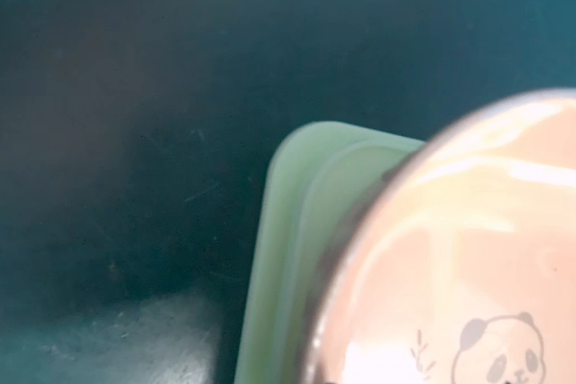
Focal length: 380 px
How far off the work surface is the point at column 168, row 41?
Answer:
About 0.0 inches
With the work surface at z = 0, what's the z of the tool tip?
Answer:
About 1.4 inches
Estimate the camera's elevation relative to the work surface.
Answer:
About 4.8 inches
